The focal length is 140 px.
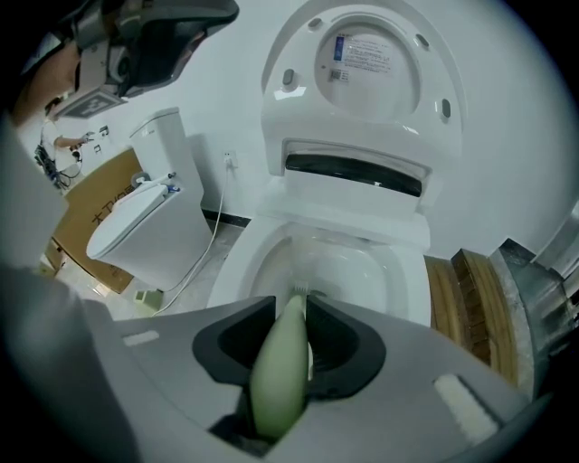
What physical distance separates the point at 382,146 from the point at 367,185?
0.076m

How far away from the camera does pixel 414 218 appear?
24.1 cm

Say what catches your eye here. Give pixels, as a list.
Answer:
- toilet brush (280,372)

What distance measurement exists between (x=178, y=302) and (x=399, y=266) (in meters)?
0.858

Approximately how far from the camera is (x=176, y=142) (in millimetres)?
380

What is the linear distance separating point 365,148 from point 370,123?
0.045 m

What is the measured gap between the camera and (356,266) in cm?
34.0

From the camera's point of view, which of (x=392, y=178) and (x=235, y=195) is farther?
(x=235, y=195)

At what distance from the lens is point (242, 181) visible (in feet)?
1.983

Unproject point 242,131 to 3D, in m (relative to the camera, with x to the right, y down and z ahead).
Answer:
(-0.185, -0.373, 0.440)

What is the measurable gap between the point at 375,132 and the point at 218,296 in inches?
14.98

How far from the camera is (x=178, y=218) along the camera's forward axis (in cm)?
49.0

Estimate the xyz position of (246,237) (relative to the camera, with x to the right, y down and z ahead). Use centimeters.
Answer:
(-9.2, 1.8, 27.1)

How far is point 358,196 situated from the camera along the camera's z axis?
0.249m

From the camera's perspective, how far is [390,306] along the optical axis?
212 mm

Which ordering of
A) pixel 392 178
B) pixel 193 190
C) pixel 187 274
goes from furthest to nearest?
pixel 187 274
pixel 193 190
pixel 392 178

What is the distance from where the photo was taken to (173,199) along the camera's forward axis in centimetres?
44.0

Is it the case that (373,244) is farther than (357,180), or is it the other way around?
(373,244)
